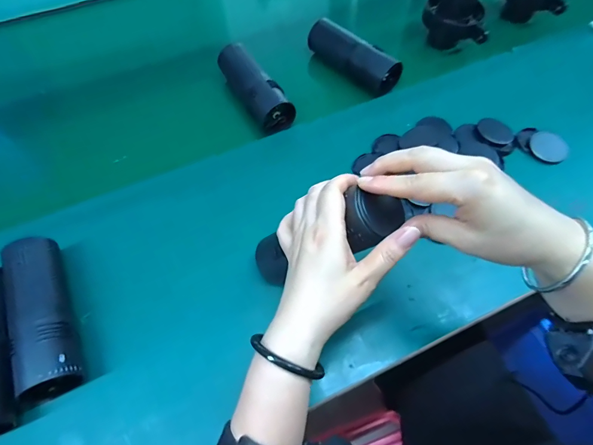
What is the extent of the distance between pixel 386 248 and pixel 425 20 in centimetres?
53.3

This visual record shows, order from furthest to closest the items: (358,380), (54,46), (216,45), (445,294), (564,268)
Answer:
(216,45), (54,46), (445,294), (358,380), (564,268)

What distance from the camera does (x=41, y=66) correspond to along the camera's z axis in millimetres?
1483

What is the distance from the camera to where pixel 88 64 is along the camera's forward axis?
1.573m

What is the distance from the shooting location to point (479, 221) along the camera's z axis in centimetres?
24.2

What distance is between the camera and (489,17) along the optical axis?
71.3 cm

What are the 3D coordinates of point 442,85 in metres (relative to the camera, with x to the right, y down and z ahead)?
(0.351, -0.330, 0.858)

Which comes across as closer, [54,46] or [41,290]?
[41,290]

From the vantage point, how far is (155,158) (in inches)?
66.90

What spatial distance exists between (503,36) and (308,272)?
0.734 meters

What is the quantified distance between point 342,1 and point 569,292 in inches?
84.01

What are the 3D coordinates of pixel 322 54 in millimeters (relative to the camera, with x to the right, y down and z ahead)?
(45, -288, 611)

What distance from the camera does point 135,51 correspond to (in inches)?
63.14

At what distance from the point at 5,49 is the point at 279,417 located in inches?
68.62

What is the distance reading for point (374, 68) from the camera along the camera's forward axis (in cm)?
56.2

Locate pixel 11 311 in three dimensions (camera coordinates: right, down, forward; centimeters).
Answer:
(-28.5, 9.0, 35.8)

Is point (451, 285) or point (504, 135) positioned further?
point (504, 135)

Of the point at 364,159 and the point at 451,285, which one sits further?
the point at 364,159

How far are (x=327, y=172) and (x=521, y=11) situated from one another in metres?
0.506

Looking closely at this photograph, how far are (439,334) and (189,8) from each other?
1.937m

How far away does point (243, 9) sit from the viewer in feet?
6.282

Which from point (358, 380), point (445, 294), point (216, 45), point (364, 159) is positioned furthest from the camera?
point (216, 45)

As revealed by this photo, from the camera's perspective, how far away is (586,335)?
0.852 ft
